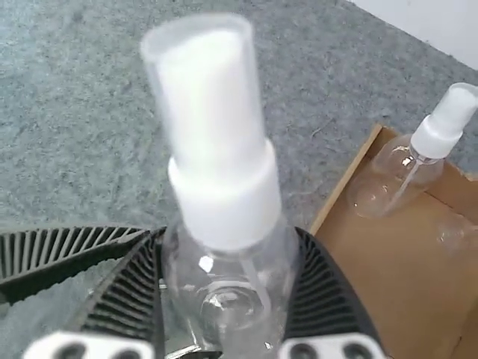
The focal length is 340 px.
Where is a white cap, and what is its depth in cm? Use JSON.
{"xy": [438, 132], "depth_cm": 26.8}
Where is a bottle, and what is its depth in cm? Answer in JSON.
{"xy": [229, 256], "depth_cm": 10.0}
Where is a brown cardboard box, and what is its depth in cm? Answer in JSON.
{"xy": [417, 289], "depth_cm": 35.6}
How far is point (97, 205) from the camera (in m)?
0.346
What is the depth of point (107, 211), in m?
0.345
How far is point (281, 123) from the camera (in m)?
0.431
